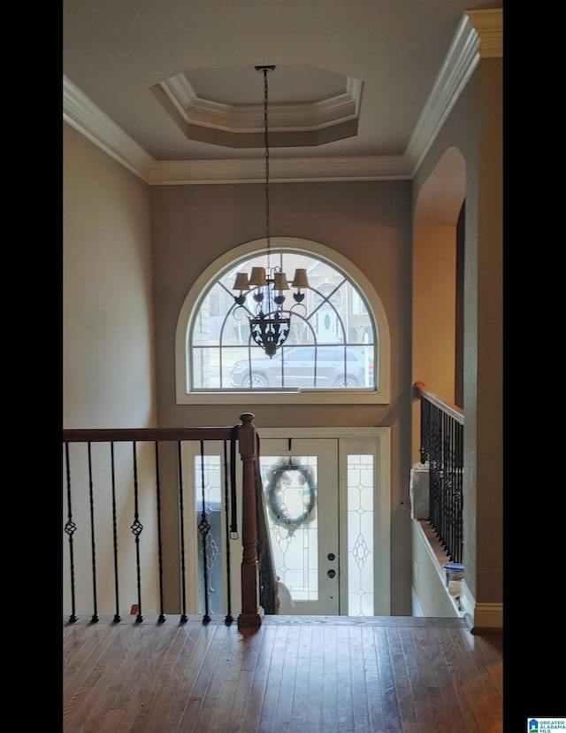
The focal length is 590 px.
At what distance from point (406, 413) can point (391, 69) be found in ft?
9.67

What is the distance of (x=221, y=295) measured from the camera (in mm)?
5488

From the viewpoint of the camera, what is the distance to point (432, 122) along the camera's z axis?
3.86 m

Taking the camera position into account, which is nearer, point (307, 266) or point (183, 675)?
point (183, 675)

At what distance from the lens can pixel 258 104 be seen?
4438 millimetres

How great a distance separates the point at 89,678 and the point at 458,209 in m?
4.08

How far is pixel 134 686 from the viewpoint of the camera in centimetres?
235

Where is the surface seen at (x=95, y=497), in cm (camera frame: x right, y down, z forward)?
(-126, 87, 392)

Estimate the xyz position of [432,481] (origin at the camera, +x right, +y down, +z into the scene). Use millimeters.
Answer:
(1171, 900, 4602)

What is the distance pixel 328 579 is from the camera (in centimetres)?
548

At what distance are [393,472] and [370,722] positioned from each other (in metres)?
3.29

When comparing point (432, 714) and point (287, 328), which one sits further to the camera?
point (287, 328)

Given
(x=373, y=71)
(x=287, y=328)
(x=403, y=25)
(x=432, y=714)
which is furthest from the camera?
(x=287, y=328)

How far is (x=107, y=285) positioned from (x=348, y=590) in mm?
3504

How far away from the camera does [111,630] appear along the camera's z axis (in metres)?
2.81

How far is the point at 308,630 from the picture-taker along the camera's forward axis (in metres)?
2.79

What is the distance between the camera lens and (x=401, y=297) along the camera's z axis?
5.24 m

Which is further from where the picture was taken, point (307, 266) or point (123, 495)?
point (307, 266)

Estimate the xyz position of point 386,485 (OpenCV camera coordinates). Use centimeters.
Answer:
(94, 108, 532)

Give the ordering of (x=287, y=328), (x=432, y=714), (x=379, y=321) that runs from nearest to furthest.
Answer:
(x=432, y=714), (x=287, y=328), (x=379, y=321)

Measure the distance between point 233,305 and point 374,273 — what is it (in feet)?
4.38

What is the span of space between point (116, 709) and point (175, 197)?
421 cm

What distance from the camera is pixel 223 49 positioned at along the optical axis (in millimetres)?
2947
